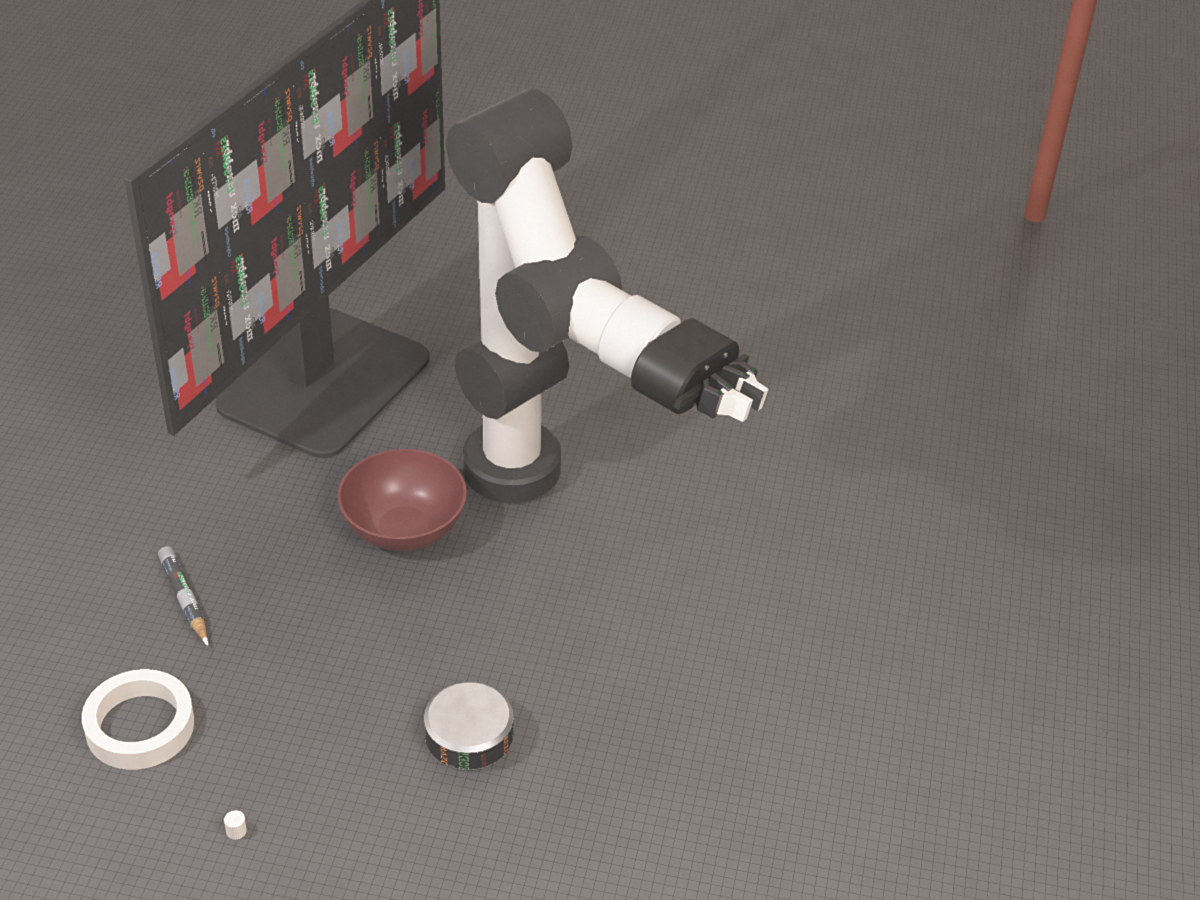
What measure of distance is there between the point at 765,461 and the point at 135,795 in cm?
77.9

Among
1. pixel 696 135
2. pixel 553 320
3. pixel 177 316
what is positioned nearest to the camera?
pixel 553 320

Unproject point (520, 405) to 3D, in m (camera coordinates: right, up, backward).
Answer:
(-0.084, 0.047, -1.975)

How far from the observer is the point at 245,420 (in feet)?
6.942

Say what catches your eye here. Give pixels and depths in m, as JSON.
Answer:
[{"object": "monitor", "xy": [293, 231], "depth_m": 1.993}, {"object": "cap", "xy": [235, 825], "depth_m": 1.706}]

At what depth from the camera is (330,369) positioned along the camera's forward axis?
218.4cm

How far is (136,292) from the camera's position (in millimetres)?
2293

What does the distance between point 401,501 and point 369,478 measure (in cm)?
4.3

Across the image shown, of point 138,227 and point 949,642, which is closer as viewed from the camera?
point 138,227

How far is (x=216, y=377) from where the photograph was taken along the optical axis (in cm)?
196.3

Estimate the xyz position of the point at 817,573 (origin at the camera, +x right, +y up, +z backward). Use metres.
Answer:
(0.230, -0.131, -1.985)

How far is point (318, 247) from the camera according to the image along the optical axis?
205.0cm

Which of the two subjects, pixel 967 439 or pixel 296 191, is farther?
pixel 967 439

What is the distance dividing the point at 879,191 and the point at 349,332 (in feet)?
2.453

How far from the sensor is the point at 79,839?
1713 millimetres

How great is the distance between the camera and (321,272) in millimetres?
2075

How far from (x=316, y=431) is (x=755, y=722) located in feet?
2.013

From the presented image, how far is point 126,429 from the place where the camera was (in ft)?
6.935
